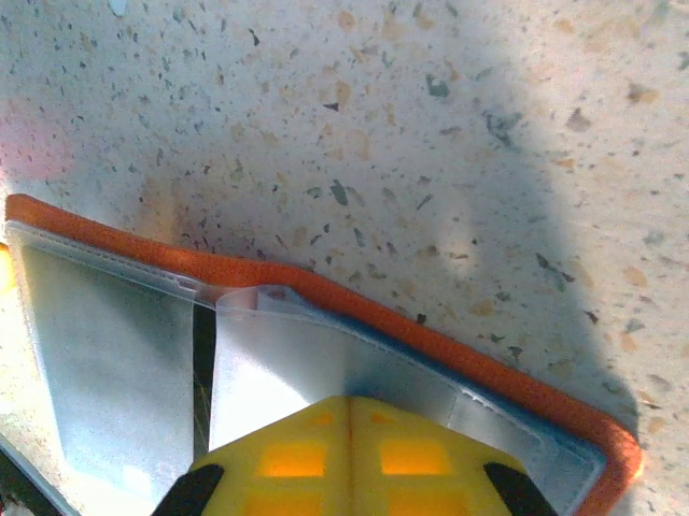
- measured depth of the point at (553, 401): 0.072 m
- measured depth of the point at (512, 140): 0.063 m
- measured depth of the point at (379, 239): 0.081 m
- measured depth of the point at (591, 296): 0.064 m
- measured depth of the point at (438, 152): 0.070 m
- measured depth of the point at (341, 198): 0.083 m
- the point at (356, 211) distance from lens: 0.082 m
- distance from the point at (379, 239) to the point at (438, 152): 0.020 m
